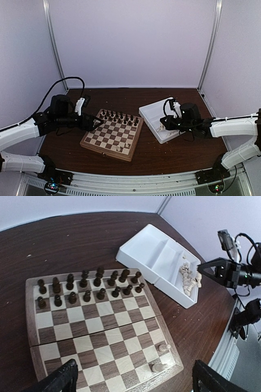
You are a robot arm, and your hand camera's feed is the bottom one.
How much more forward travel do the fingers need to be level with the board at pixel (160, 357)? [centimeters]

around 13.1cm

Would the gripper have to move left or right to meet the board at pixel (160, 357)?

right

